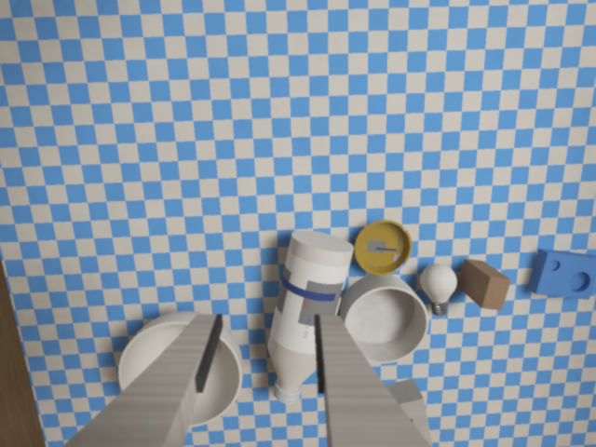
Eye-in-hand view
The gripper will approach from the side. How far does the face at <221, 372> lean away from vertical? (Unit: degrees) 44 deg
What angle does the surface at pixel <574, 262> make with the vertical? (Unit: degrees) 90 deg
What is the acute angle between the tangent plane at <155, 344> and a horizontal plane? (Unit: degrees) 42 deg
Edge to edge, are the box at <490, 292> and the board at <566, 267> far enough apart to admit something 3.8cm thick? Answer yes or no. yes
